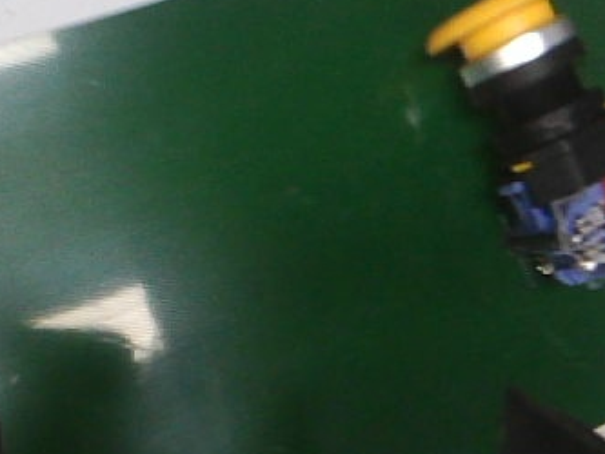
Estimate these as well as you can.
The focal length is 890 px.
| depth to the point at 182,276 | 22.2 cm |
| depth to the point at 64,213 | 21.8 cm |
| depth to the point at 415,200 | 23.8 cm |
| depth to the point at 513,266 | 24.3 cm |
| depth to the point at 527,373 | 24.0 cm |
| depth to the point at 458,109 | 24.3 cm |
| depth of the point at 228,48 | 23.0 cm |
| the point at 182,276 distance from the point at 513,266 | 8.9 cm |
